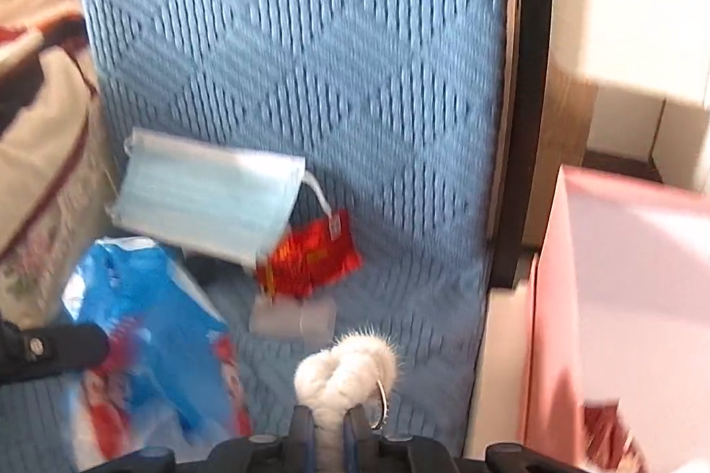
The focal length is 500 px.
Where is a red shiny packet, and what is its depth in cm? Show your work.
Pixel: (313, 256)
Edges: (259, 284), (352, 238)
Apparent size = √((352 − 259)² + (284 − 238)²) = 104 px
Actual size ≈ 8.2 cm
Depth = focal length × actual size ÷ apparent size = 500 × 8.2 ÷ 104 = 39.4 cm
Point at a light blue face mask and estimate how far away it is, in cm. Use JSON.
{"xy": [216, 201], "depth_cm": 40.1}
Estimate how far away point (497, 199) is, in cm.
33.4
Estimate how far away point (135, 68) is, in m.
0.35
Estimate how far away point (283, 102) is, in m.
0.34
